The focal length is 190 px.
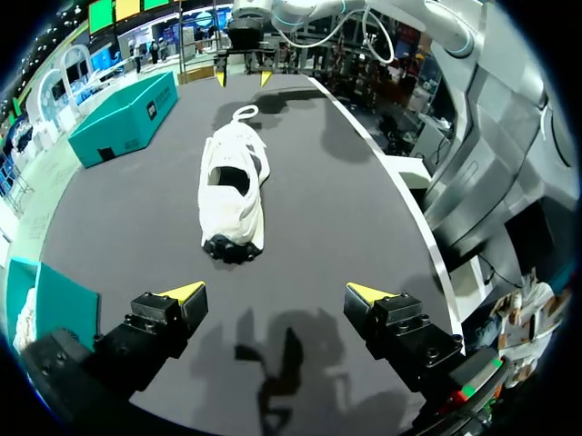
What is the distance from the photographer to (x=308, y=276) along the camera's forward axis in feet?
0.857

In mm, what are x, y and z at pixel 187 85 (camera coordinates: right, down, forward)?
(-482, -660, 715)

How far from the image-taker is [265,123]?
48.0cm

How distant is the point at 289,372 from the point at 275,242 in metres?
0.190

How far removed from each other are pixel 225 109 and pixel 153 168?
30.6 cm

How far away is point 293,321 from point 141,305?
205 mm

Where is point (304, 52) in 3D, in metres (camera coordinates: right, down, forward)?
(0.257, -2.043, 1.728)

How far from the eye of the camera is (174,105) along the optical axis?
0.570 metres

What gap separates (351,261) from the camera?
27.8 centimetres

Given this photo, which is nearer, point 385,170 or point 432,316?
point 432,316

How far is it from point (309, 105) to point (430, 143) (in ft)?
2.744

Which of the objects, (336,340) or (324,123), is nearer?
(336,340)

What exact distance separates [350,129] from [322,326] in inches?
20.25

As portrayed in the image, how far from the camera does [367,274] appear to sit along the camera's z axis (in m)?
0.265

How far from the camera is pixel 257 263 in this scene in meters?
0.268

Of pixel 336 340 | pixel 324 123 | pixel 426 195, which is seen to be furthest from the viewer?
pixel 426 195

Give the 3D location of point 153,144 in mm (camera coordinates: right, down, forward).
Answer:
(-364, -201, 421)

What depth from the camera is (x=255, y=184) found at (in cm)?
23.5

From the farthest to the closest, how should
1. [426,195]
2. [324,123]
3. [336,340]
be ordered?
[426,195] → [324,123] → [336,340]

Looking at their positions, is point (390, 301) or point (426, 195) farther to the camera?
point (426, 195)

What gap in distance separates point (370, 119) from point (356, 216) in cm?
254.4

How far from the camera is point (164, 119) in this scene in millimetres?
506

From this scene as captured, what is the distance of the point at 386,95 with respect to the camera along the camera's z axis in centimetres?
259.7
